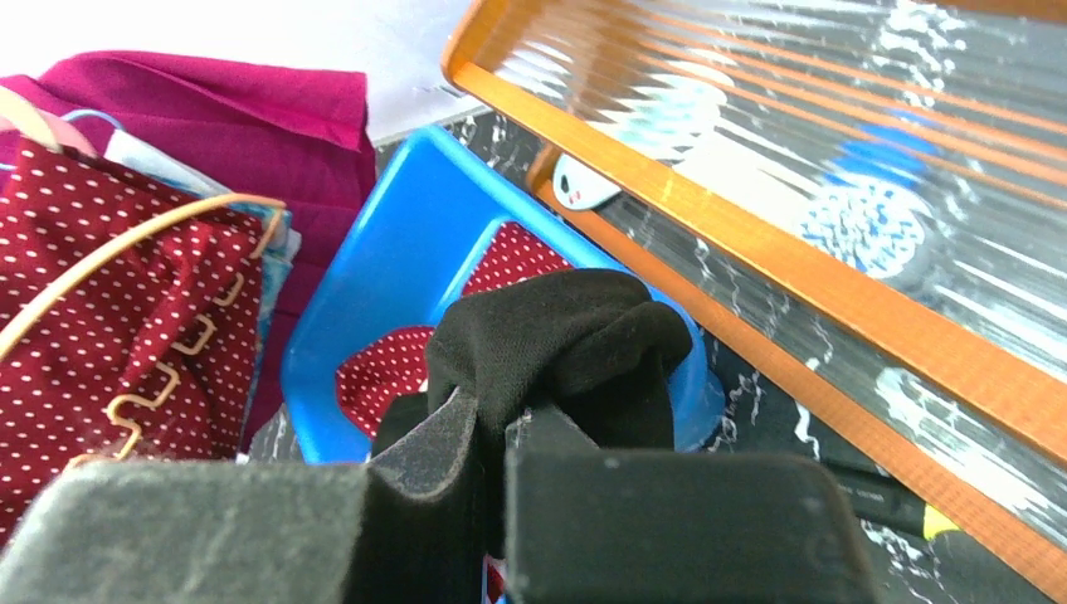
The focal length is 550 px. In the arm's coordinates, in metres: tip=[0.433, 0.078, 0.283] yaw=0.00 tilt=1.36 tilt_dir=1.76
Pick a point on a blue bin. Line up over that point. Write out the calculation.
Blue bin: at (442, 201)
Spot straight below the gripper: (505, 372)
Offset right in the picture ≈ -0.272 m
Offset up in the picture ≈ 0.280 m
Picture right, in the arm's axes = (cos(yaw), sin(yaw)) = (cos(0.00), sin(0.00)) = (1.000, 0.000)
Picture up, in the arm's axes = (-sin(yaw), cos(yaw)) = (0.000, 1.000)
Move = offset right × picture right + offset up × picture up = -0.272 × (1.000, 0.000) + 0.280 × (0.000, 1.000) = (-0.272, 0.280) m
New position = tip + move = (0.433, 0.078) + (-0.272, 0.280) = (0.161, 0.358) m
Distance to move = √((-0.272)² + 0.280²) = 0.390 m
Already lined up (within 0.02 m)? 0.390 ≥ 0.02, so no
